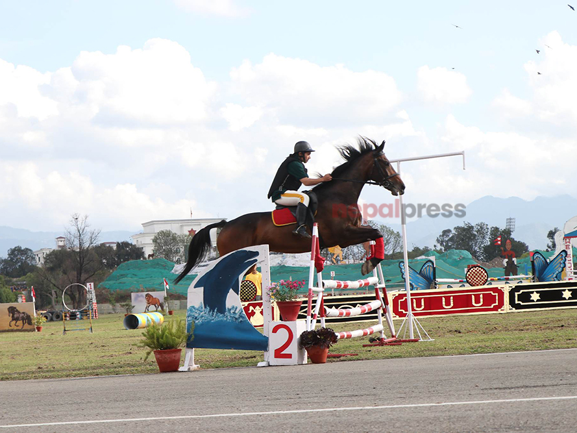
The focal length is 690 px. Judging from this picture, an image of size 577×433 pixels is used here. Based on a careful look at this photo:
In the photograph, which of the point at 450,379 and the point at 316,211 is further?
the point at 316,211

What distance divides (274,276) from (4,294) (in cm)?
2869

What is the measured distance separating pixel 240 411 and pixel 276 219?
17.4ft

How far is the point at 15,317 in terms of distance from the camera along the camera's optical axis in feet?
98.6

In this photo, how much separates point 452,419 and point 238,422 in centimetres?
137

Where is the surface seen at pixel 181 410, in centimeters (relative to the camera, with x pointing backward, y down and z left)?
(-520, 147, 81)

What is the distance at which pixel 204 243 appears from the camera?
36.3 feet

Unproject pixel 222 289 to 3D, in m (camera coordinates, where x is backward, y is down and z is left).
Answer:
(-9.16, 0.98, 0.88)

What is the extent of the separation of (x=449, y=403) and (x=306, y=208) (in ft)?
17.4

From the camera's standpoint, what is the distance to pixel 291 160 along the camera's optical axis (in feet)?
32.2

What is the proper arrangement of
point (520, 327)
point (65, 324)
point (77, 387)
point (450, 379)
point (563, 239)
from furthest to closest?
point (65, 324)
point (563, 239)
point (520, 327)
point (77, 387)
point (450, 379)

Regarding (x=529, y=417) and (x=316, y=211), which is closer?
(x=529, y=417)

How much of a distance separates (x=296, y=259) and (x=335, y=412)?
51.4 meters

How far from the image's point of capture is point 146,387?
7.00 metres

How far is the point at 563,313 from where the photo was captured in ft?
53.3

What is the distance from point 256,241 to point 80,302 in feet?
147

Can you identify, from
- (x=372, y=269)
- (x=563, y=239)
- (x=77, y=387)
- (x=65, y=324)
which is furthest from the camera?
(x=65, y=324)

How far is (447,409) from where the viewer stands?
177 inches

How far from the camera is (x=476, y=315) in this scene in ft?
56.6

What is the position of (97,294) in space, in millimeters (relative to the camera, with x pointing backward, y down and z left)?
(-54601, 6216, 15281)

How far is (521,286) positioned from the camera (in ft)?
58.1

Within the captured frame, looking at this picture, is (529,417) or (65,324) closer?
(529,417)

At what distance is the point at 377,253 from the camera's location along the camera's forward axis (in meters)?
9.93
